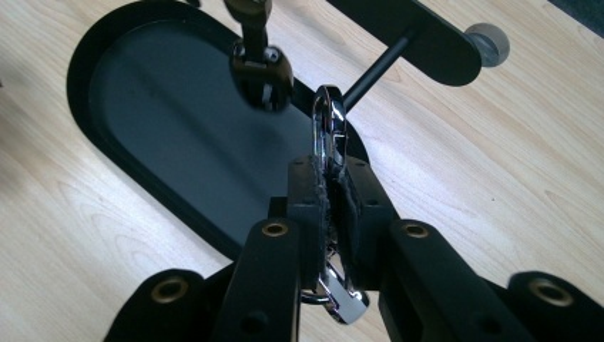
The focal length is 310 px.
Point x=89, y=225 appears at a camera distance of 10.9 in.
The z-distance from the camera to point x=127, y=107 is 11.6 in.
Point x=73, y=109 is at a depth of 10.7 in.
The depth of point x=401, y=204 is 11.3 in.
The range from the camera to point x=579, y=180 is 11.6 in.
